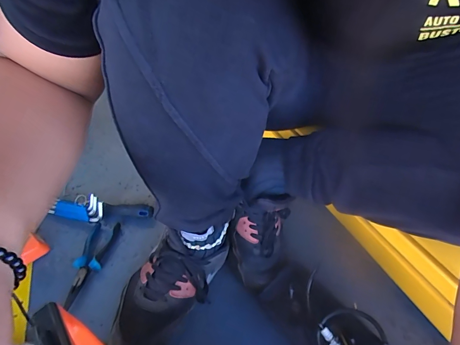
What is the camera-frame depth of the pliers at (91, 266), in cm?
54.5
